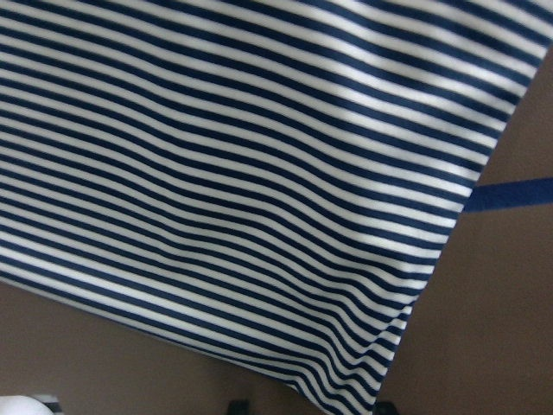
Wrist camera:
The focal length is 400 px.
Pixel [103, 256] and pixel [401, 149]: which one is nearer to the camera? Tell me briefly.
pixel [401, 149]

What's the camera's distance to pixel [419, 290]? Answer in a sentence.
I'd estimate 17.4 centimeters.

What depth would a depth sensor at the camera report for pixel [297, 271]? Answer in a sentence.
Pixel [297, 271] sits about 18.0 centimeters away.

